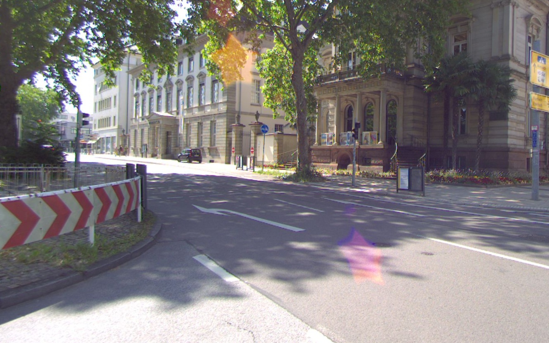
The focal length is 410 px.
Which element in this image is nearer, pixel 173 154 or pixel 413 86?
pixel 413 86

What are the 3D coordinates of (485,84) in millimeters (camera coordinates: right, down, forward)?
(11970, -4723, 21820)

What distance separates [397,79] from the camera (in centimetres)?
2706

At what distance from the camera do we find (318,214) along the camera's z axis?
32.0 feet

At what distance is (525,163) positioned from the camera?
25.9m

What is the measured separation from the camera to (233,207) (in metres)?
11.0

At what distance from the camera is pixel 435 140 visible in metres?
27.5

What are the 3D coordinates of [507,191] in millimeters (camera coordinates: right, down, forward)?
(9714, 823, 16185)

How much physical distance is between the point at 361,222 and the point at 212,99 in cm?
4012

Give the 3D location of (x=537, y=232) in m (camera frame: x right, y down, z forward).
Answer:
(5.10, 1.14, 7.50)

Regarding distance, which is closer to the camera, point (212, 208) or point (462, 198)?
point (212, 208)

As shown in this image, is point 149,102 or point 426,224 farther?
point 149,102

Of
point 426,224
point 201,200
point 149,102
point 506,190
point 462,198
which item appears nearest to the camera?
point 426,224

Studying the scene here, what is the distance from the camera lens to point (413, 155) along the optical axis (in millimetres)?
25349

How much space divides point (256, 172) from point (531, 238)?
20010 millimetres

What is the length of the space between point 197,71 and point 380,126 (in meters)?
29.2

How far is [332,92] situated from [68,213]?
26.0m

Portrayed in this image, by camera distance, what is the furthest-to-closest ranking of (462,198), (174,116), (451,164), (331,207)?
(174,116) → (451,164) → (462,198) → (331,207)

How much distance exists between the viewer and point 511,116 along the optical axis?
78.6ft

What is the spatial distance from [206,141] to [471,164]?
30.9m

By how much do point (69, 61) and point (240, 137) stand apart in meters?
17.8

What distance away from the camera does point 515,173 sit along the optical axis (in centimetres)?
2351

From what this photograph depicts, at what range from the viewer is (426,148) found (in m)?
27.9
